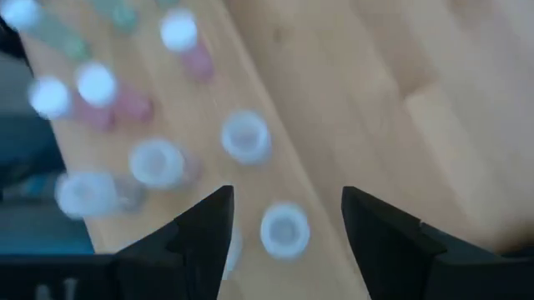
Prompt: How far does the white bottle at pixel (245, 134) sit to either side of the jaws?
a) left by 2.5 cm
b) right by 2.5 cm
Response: a

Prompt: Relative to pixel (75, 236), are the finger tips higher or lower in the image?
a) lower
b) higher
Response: b

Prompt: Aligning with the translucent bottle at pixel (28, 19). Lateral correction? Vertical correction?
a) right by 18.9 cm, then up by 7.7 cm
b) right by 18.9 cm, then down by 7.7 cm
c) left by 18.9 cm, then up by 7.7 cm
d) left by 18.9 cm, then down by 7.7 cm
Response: c

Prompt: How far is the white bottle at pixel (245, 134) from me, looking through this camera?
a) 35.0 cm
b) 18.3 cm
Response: b

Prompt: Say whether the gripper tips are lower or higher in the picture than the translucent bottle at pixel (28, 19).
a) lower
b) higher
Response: a

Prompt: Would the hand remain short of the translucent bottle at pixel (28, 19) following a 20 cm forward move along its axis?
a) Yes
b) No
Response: b

